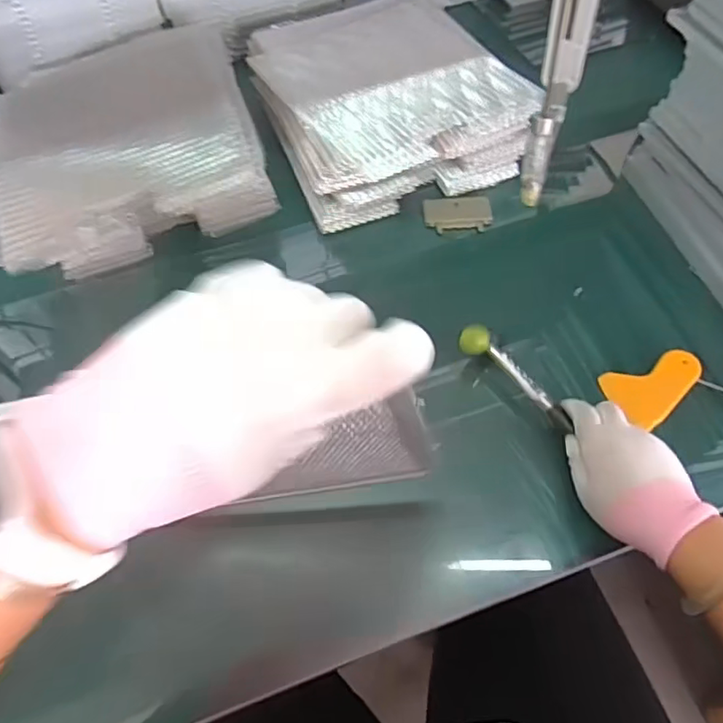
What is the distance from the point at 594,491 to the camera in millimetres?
492

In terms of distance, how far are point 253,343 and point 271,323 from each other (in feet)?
0.04

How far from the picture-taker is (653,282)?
29.52 inches

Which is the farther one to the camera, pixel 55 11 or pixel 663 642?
pixel 663 642

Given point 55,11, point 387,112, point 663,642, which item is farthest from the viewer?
point 663,642

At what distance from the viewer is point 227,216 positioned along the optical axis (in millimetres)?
743

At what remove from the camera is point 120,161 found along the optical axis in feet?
2.00

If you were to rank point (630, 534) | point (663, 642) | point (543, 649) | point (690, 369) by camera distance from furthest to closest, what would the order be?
point (663, 642)
point (543, 649)
point (690, 369)
point (630, 534)

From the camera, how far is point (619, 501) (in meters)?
0.48

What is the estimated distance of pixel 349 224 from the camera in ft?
2.38

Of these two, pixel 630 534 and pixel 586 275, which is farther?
pixel 586 275

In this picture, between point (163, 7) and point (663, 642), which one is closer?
point (163, 7)

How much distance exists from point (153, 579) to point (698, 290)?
73.8cm

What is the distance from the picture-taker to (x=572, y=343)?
938mm

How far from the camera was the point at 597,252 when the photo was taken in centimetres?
84.6

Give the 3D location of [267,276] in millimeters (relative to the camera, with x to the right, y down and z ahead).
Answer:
(-41, -37, 246)

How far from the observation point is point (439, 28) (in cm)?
80.5

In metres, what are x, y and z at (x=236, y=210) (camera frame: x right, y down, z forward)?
(-0.162, -0.197, 0.743)

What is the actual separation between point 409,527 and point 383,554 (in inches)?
1.85

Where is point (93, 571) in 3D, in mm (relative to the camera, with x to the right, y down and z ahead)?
(-103, 80, 221)

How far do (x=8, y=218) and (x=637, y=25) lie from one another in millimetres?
1064

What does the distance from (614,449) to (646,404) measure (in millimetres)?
130

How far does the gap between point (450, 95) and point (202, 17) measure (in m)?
0.45
